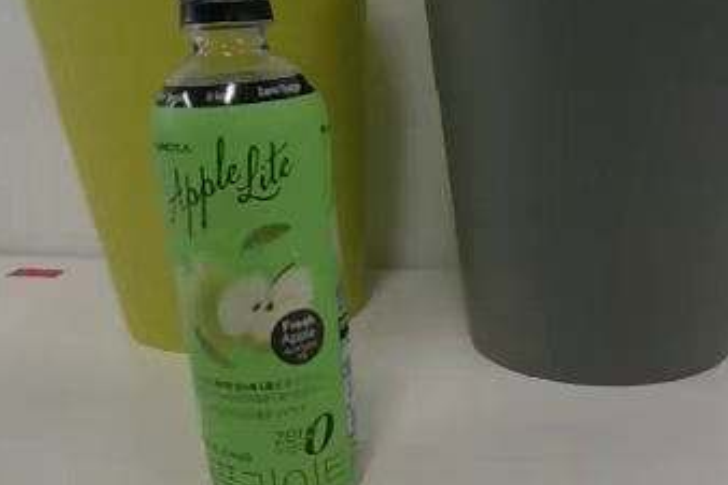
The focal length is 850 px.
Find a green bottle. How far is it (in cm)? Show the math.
Location: (244, 167)
Edge pixels: (168, 244), (334, 227)
Span in pixels = sqrt((334 - 168)^2 + (244 - 227)^2) = 167 px
Actual span ≈ 5.9 cm
Distance = focal length * actual span / span in pixels = 850 * 5.9 / 167 = 30.0 cm
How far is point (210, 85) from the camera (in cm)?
28.0
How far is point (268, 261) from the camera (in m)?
0.295
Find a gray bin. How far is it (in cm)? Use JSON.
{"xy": [612, 115], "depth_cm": 37.6}
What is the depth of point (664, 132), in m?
0.379
